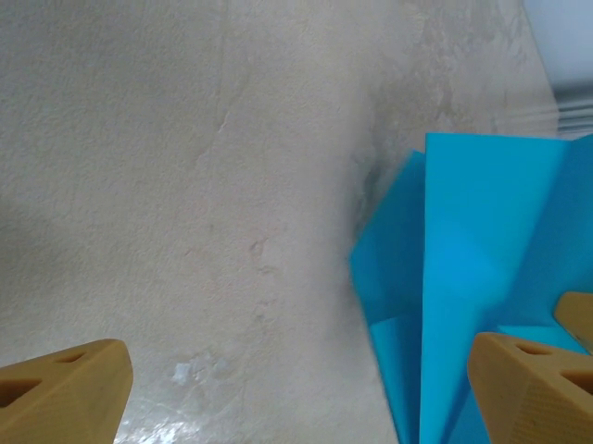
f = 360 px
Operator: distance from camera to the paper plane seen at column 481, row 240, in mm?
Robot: 190 millimetres
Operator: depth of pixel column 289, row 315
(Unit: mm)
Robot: 193 millimetres
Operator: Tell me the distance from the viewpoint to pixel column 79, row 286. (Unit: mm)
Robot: 120 millimetres
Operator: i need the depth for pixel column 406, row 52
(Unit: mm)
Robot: 265 millimetres
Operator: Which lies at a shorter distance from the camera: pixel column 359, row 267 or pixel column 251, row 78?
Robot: pixel column 251, row 78
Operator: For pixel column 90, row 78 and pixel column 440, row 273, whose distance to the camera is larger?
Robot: pixel column 440, row 273
